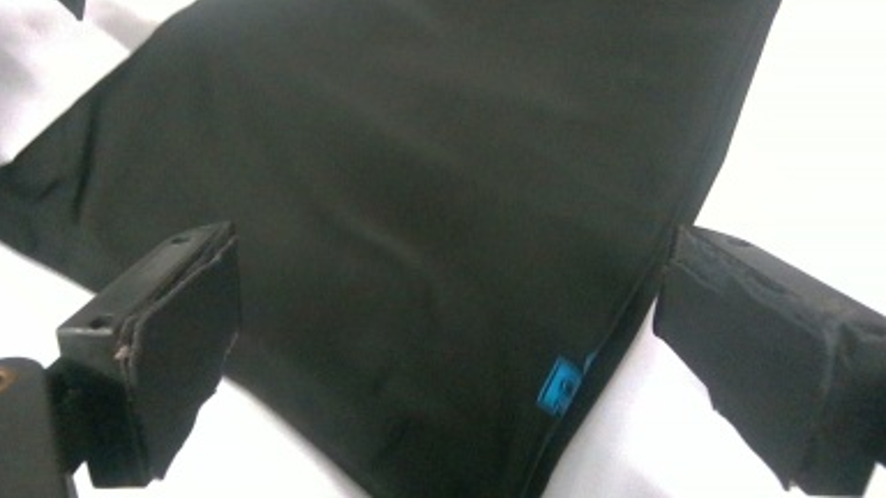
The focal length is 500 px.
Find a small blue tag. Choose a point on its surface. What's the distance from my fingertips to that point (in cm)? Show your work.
Where the fingertips would meet: pixel (435, 250), depth ≈ 11.2 cm
Small blue tag: pixel (561, 386), depth ≈ 12.9 cm
Forward = object depth − fingertip depth = 12.9 − 11.2 = 1.7 cm
Right of the fingertips ≈ 3.4 cm
Down from the fingertips ≈ 3.6 cm
Straight-line distance = √(forward² + right² + down²) = √(1.7² + 3.4² + 3.6²) = 5.2 cm
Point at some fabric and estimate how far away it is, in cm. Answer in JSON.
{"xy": [446, 111], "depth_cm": 17.6}
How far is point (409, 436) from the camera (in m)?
0.129
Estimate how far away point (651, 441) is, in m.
0.124
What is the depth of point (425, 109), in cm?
17.9
